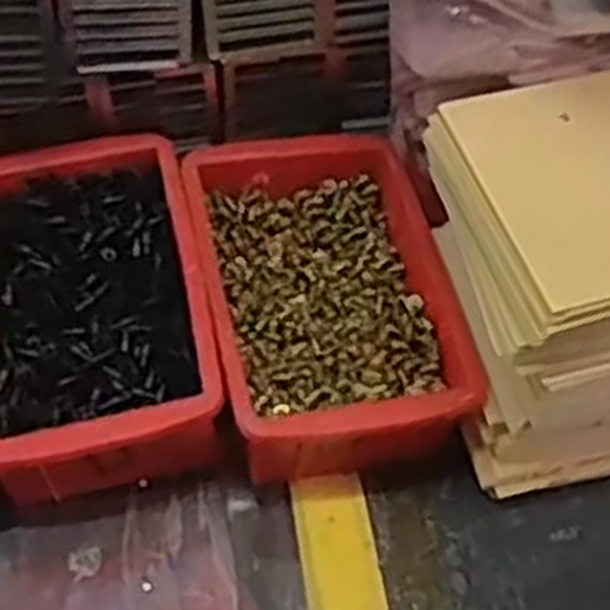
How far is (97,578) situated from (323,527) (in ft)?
0.293

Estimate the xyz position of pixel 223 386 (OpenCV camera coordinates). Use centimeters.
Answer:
(-3.0, 3.0, 40.3)

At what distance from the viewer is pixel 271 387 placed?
1.395 ft

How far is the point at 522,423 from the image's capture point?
398 millimetres

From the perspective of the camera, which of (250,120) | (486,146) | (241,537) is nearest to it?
(486,146)

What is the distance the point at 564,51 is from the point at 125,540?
252 mm

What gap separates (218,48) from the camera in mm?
458

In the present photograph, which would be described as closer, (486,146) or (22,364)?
(486,146)

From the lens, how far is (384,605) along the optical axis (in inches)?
16.16

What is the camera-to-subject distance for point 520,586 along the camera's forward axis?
41.9 centimetres

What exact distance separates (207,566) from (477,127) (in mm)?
195

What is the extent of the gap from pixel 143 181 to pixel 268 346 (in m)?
0.095

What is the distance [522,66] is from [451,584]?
200 millimetres

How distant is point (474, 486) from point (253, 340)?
10.9 centimetres

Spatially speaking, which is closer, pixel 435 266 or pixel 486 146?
pixel 486 146

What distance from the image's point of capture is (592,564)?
1.402 feet

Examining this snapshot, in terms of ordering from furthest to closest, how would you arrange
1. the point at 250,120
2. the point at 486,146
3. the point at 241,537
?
the point at 250,120 > the point at 241,537 > the point at 486,146

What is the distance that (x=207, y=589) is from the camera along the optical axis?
412 millimetres

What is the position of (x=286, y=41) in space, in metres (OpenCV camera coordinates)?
(-0.008, -0.111, 0.466)

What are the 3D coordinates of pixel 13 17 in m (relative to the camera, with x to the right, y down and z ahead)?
(-0.107, -0.106, 0.413)

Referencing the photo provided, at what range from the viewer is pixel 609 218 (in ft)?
1.257

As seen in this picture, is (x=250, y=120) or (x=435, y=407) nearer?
(x=435, y=407)

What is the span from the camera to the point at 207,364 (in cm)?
40.9
